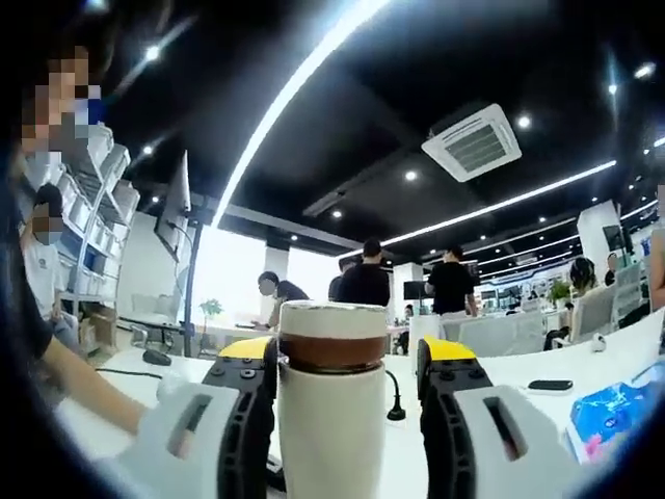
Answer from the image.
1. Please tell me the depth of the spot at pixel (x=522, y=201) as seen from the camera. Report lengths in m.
3.097
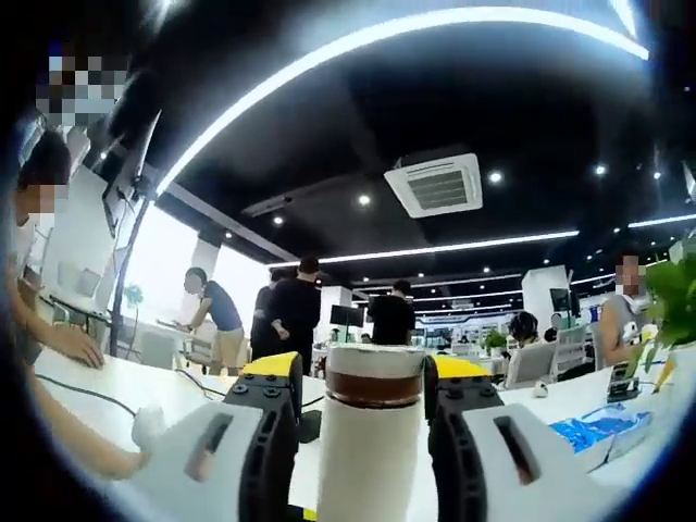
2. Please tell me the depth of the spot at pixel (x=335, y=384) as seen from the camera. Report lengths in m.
0.105
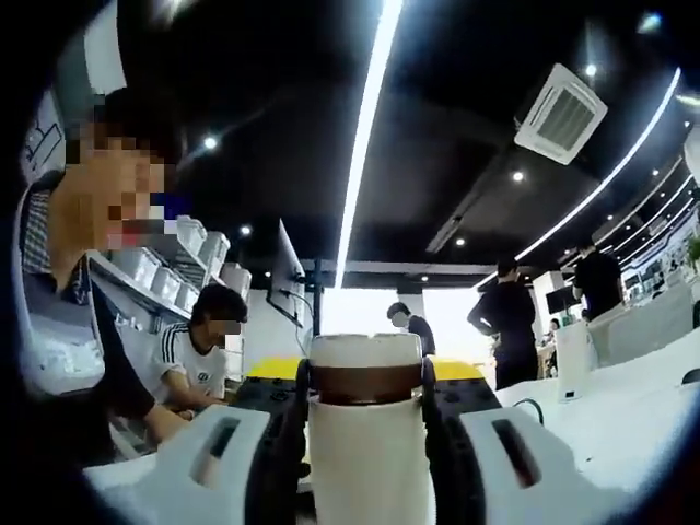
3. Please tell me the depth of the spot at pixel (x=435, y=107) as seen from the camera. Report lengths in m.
1.816
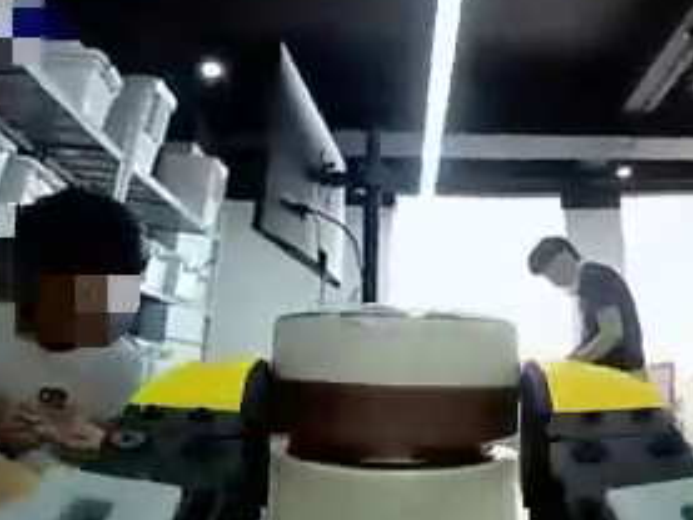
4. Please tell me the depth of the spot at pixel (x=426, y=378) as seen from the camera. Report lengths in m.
0.099
